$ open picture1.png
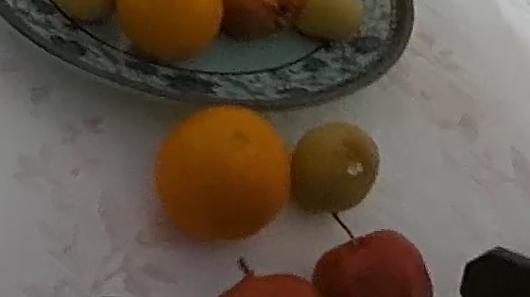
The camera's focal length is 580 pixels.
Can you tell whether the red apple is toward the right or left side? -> right
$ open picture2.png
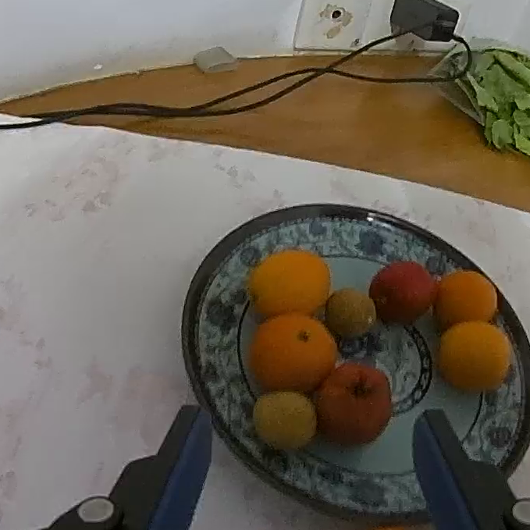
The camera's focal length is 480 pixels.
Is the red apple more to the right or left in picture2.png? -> right
